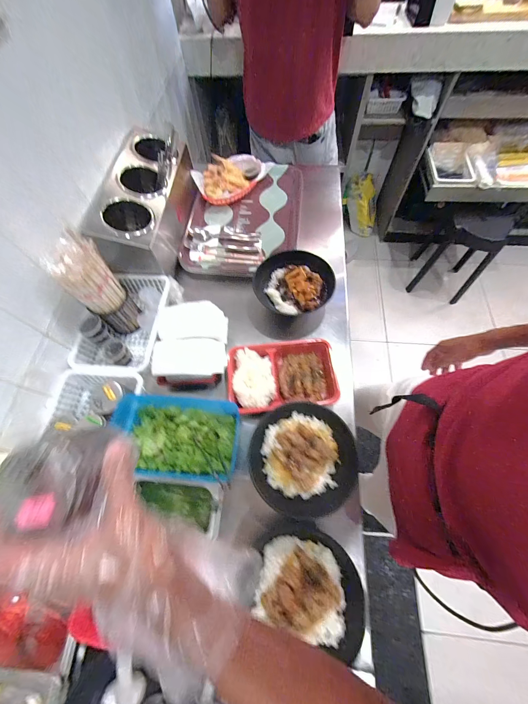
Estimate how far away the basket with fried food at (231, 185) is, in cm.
79.0
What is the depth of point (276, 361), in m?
0.522
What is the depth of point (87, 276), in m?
0.493
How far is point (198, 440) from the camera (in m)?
0.435
